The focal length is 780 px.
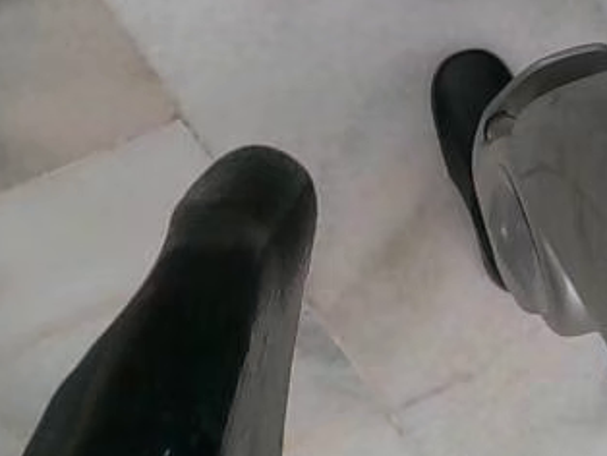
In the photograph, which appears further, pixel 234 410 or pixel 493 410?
pixel 493 410

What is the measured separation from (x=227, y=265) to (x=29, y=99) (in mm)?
587

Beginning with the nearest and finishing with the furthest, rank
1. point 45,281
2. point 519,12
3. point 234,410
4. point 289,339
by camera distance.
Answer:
point 234,410 < point 289,339 < point 519,12 < point 45,281

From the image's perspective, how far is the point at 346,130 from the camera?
591mm

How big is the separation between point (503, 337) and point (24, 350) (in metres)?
0.382

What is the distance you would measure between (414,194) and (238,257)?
0.528m

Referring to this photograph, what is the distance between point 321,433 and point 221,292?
59.8 cm

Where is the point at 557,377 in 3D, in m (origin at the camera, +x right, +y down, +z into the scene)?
(0.202, 0.120, 0.610)

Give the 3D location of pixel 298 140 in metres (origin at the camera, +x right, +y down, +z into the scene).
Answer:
(-0.003, -0.067, 0.596)

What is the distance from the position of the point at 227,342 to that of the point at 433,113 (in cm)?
53.1

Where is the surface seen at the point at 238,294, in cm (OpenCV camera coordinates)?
(-0.6, 0.6, 7.1)

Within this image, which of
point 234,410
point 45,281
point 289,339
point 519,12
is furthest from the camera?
point 45,281

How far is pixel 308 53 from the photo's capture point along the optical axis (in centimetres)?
58.1

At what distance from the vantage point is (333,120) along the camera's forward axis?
0.590 metres

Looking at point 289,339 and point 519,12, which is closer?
point 289,339

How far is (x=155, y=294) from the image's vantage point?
72 millimetres

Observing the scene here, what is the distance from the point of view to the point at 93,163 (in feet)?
2.037

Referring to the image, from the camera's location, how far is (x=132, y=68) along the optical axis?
0.601 metres

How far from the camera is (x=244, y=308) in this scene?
0.232 ft

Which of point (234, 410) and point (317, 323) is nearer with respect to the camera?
point (234, 410)

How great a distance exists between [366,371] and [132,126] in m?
0.264

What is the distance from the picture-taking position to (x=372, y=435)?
642mm

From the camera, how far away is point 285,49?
0.583m
